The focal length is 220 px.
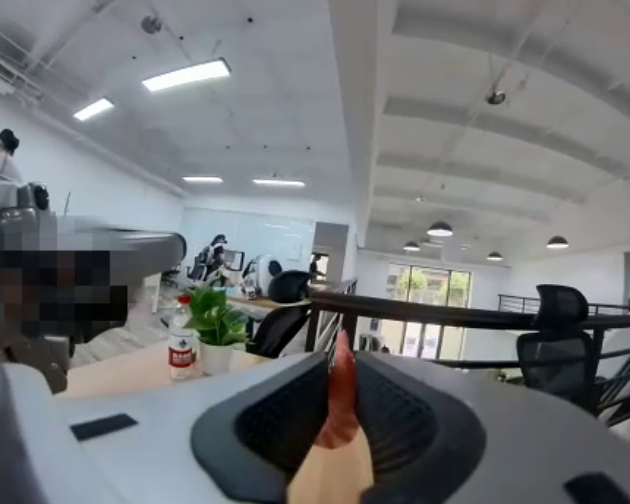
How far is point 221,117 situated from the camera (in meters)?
3.905

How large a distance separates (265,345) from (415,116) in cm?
345.8

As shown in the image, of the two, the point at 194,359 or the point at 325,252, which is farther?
the point at 325,252

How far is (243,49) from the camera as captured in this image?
2.249m

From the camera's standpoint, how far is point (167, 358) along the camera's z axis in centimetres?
60.8

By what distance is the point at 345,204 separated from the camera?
5.654 metres

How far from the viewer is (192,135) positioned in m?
4.634

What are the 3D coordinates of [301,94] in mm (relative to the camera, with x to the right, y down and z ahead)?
(-267, -2442, 3038)

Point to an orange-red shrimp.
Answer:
[342, 394]

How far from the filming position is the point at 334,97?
296.3 centimetres

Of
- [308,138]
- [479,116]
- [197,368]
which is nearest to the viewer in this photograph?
[197,368]

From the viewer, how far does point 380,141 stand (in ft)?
12.376

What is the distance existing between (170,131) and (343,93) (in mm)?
5297

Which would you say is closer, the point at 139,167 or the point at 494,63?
the point at 494,63

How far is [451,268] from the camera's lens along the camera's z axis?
5.746 metres

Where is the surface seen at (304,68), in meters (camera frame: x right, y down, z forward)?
(-0.208, -2.472, 2.496)

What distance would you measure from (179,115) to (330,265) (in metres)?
4.944

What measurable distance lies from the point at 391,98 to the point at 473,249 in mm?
4993
